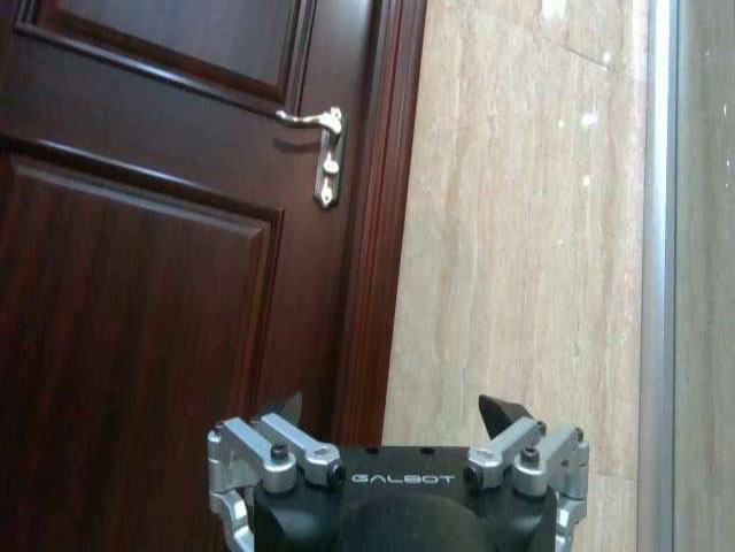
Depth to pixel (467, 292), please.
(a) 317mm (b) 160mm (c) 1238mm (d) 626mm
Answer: d
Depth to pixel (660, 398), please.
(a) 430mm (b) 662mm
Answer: b
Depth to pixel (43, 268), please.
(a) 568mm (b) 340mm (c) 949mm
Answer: a
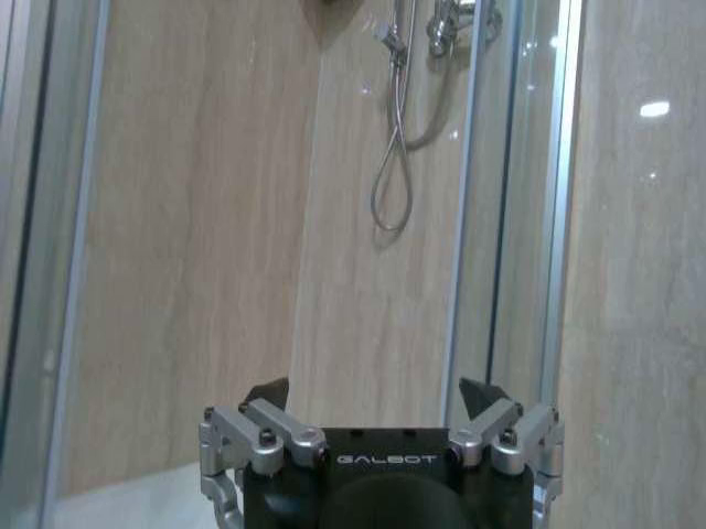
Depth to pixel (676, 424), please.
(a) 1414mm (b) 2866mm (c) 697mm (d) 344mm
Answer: c
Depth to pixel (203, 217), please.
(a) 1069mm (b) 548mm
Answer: a
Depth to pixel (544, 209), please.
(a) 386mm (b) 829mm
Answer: b
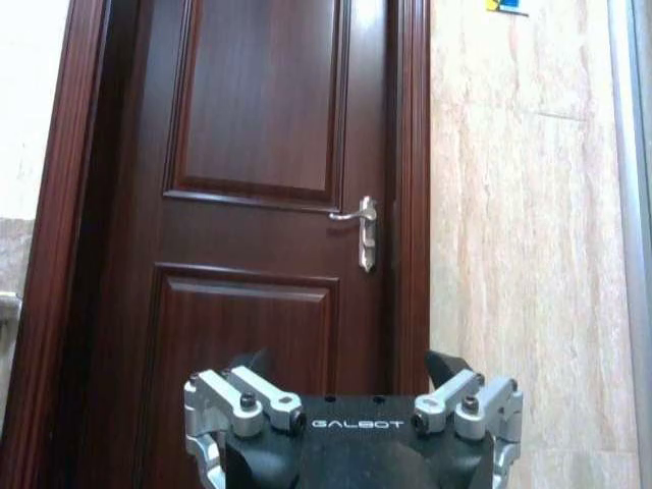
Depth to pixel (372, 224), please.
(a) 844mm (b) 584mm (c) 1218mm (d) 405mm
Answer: a
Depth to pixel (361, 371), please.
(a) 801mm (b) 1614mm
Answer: a
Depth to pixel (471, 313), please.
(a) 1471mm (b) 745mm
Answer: b
